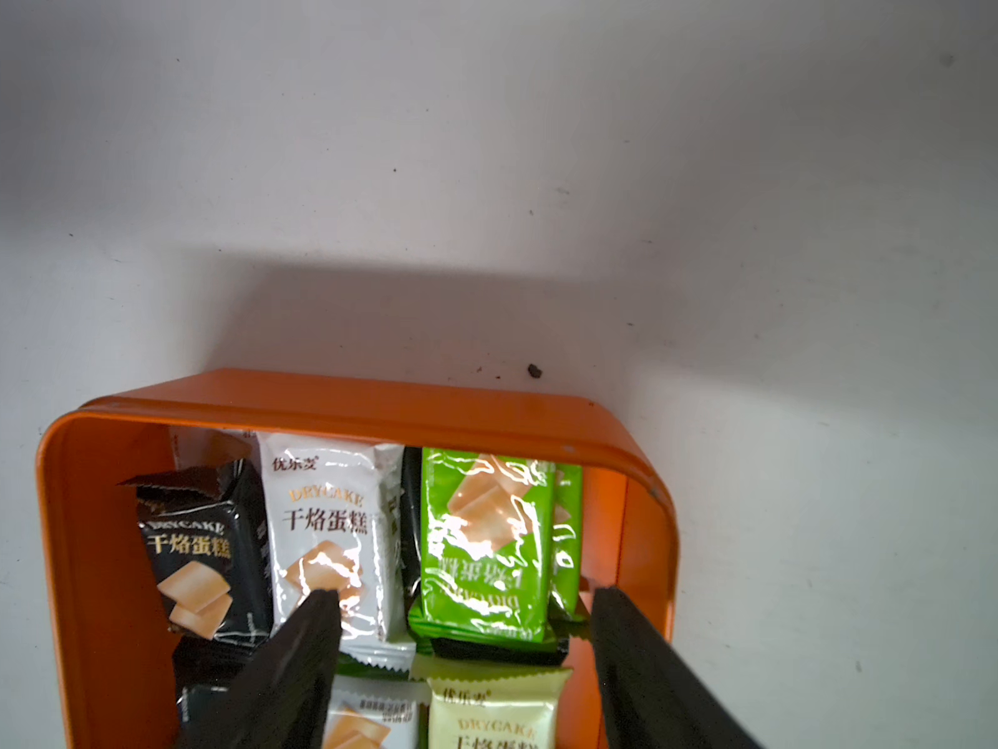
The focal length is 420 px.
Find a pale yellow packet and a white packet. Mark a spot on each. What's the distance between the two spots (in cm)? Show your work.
Pale yellow packet: pixel (495, 708), depth ≈ 14.3 cm
White packet: pixel (333, 482), depth ≈ 13.9 cm
Offset in the image plane ≈ 9.1 cm
Depth offset = 14.3 − 13.9 = 0.4 cm
Distance = √(offset in the image plane² + depth offset²) = √(9.1² + 0.4²) = 9.1 cm
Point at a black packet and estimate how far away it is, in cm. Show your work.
Pixel: (200, 508)
Edges: (188, 468), (215, 640)
Size in pixels = √((215 − 188)² + (640 − 468)²) = 174 px
Actual size ≈ 6.1 cm
Distance from the camera = focal length × actual size ÷ size in pixels = 420 × 6.1 ÷ 174 = 14.7 cm
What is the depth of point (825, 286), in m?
0.14
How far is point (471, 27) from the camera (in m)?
0.14
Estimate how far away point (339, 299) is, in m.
0.16
